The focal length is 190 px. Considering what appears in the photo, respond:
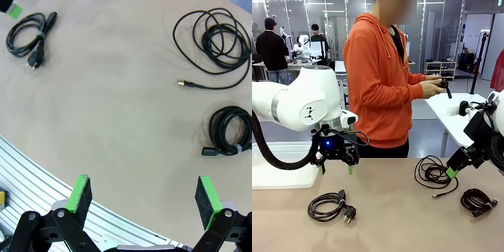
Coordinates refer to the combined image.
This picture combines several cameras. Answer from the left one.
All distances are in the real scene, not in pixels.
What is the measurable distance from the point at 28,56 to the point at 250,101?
54.4 cm

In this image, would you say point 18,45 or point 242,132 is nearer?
point 242,132

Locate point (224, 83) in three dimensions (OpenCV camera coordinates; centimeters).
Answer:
(21.5, -9.4, 36.9)

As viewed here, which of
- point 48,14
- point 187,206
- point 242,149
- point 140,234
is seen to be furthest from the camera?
point 140,234

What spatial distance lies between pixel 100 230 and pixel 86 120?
36.1cm

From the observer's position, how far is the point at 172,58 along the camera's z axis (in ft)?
1.252

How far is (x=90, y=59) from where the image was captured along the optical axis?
0.398m

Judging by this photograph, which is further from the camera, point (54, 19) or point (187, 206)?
point (54, 19)

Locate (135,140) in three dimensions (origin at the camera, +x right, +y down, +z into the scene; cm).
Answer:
(1.9, 3.0, 38.2)

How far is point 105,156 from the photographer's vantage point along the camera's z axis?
0.387 m

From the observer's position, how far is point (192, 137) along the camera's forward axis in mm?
372

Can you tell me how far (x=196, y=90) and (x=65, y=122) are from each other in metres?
0.286

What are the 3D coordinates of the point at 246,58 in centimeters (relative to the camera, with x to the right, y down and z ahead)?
(27.3, -15.8, 35.5)

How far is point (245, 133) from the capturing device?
350 millimetres

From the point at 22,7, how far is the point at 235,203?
2.537 ft

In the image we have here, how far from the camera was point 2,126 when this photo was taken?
415 mm

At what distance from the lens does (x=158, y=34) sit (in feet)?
1.267

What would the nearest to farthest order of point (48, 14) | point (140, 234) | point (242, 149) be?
1. point (242, 149)
2. point (48, 14)
3. point (140, 234)

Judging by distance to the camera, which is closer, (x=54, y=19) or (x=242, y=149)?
(x=242, y=149)

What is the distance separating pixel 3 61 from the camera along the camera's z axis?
42.3 cm

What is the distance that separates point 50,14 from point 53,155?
347 mm

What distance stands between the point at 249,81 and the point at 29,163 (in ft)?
2.174

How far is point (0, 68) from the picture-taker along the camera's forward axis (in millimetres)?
423
